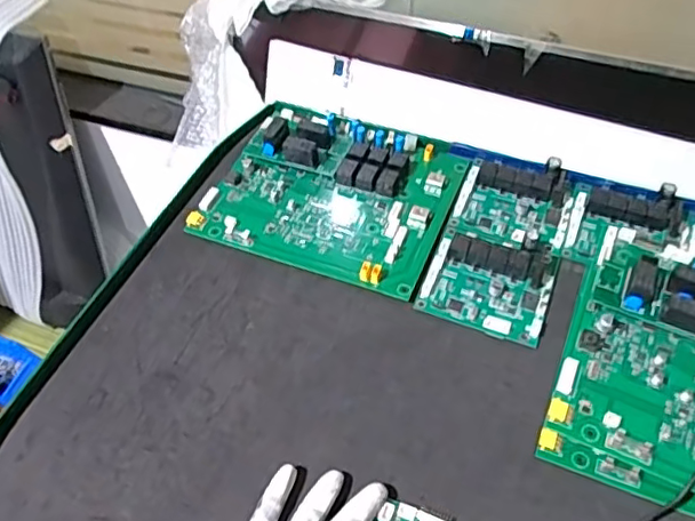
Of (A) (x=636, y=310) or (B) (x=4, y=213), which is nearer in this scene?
(A) (x=636, y=310)

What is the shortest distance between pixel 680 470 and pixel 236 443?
10.96 inches

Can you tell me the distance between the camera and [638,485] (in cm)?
40.0

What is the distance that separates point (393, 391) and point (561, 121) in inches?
21.79

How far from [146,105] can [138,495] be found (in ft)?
3.102

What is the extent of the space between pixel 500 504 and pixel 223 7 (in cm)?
82.7

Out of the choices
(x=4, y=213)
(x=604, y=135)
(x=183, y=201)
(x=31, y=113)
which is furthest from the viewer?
(x=4, y=213)

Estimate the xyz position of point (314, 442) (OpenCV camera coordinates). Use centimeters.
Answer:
(-2.2, 12.2, 42.7)

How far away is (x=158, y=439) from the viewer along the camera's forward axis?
1.422ft

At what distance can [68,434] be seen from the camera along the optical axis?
43.4cm

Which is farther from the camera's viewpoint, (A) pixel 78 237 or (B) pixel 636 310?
(A) pixel 78 237

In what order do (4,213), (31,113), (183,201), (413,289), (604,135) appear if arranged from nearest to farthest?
(413,289) < (183,201) < (604,135) < (31,113) < (4,213)

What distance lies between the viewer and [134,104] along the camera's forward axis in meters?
1.222

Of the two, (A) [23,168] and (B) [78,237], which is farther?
(B) [78,237]

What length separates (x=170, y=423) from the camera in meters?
0.440

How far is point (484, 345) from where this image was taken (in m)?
0.470

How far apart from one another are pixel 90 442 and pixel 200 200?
0.222 m

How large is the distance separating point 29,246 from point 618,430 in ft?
4.261

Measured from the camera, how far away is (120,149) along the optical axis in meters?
1.273

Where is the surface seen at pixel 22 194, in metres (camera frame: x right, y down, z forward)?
(-0.649, -0.131, 1.277)

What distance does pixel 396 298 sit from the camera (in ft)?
1.634

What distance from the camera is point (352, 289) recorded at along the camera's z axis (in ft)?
1.658

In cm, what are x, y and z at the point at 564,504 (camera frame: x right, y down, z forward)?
(13.5, 15.2, 39.8)
